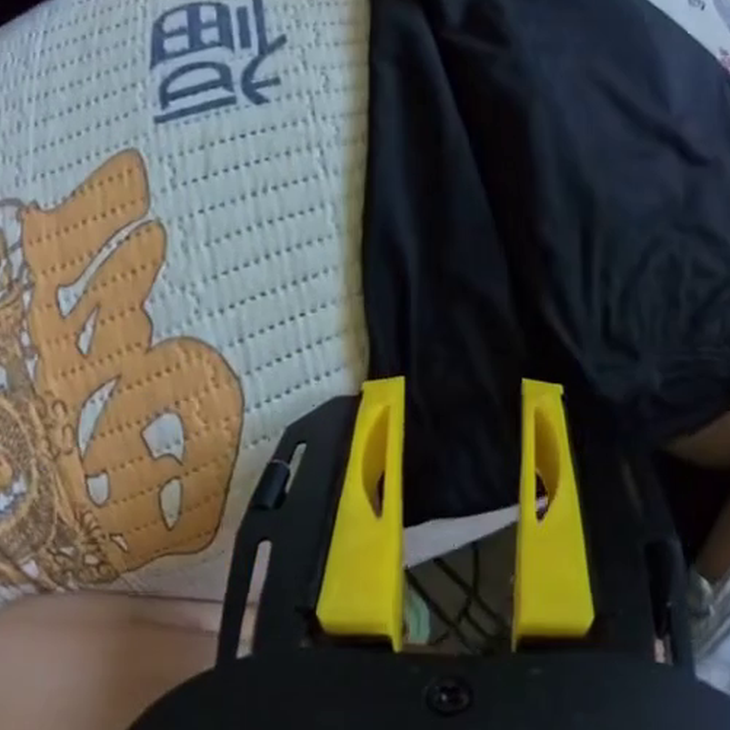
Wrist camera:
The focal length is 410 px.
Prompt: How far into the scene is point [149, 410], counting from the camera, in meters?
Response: Estimated at 0.161 m.

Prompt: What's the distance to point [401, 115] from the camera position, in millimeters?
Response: Approximately 172 mm.

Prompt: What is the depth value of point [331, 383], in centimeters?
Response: 17.9 cm or so.

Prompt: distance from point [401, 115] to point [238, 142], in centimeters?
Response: Just about 7.5 cm.

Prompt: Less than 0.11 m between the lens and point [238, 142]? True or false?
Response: False

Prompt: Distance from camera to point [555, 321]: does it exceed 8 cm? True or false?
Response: True

